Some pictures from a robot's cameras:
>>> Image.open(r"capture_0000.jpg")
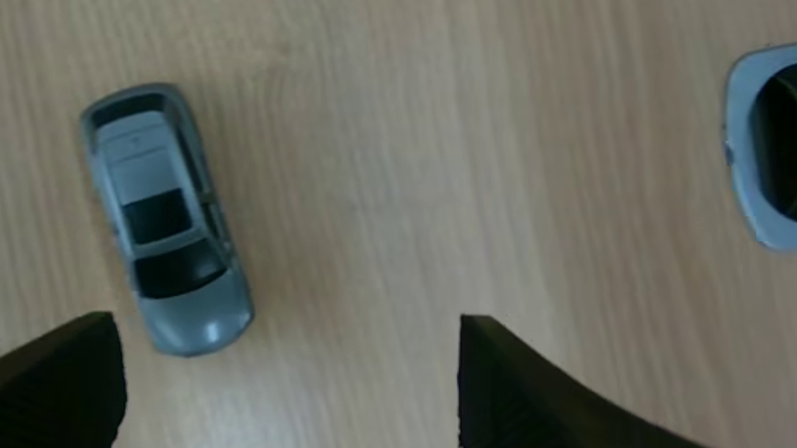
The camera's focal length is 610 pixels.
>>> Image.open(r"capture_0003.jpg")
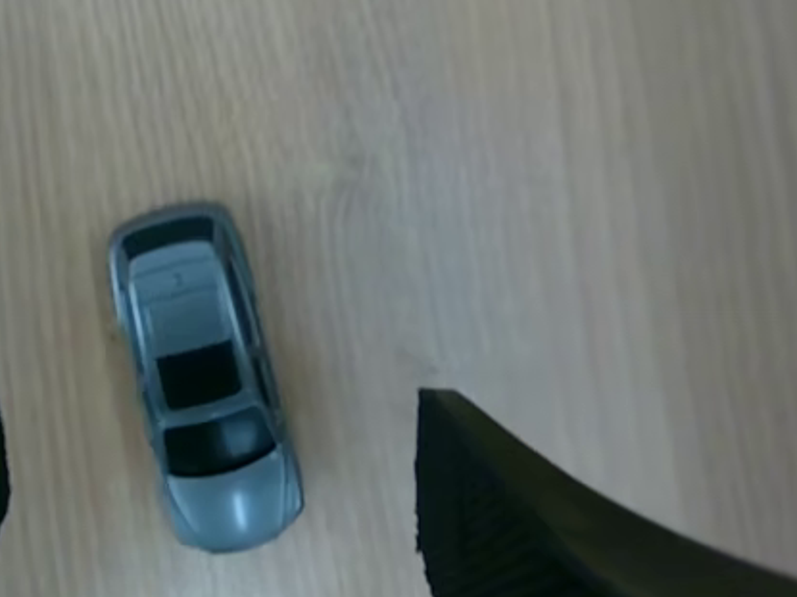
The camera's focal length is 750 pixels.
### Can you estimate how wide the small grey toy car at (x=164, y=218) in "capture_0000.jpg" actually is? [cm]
~2.4cm

